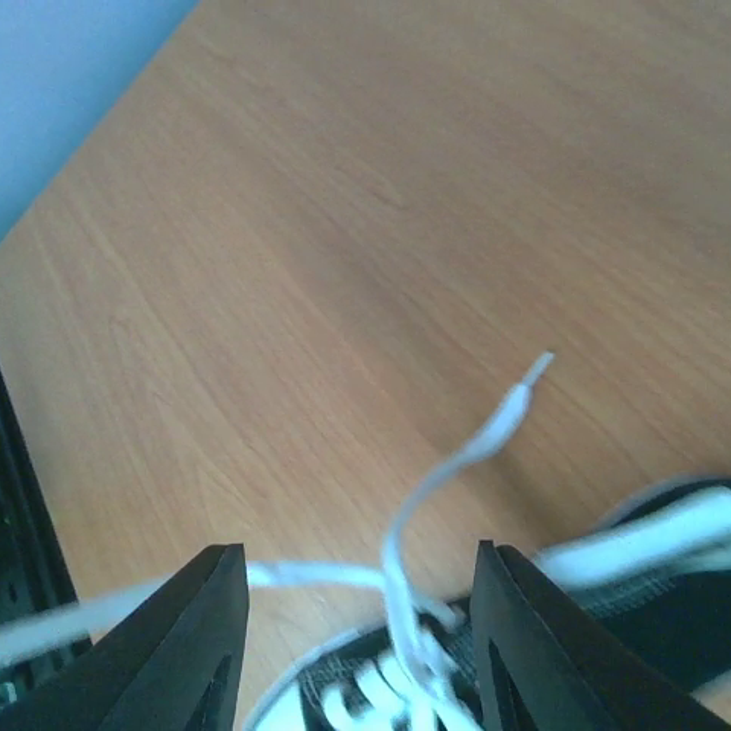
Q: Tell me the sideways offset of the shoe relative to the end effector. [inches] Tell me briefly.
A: Laterally, the shoe lies away from the gripper tips by 4.4 inches right.
